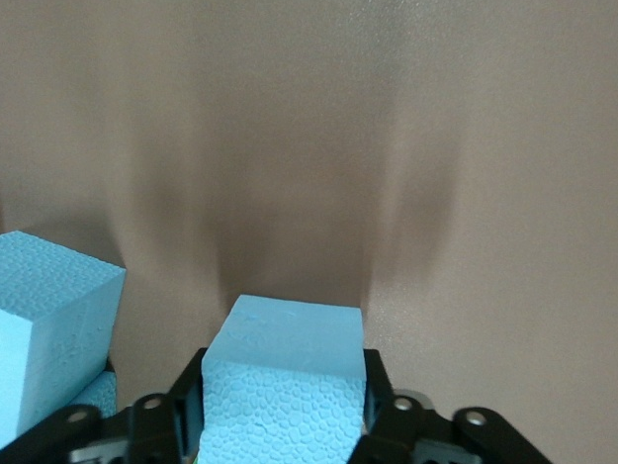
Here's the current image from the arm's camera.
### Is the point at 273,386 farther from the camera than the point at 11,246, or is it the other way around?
point at 11,246

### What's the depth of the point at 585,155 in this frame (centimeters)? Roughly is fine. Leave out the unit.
16

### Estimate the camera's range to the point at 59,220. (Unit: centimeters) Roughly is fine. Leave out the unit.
19

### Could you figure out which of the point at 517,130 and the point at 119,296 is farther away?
point at 119,296

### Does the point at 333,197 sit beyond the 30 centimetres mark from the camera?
No.

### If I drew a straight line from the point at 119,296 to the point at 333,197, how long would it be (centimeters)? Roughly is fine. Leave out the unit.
12

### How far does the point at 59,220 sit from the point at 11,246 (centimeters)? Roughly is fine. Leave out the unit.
2

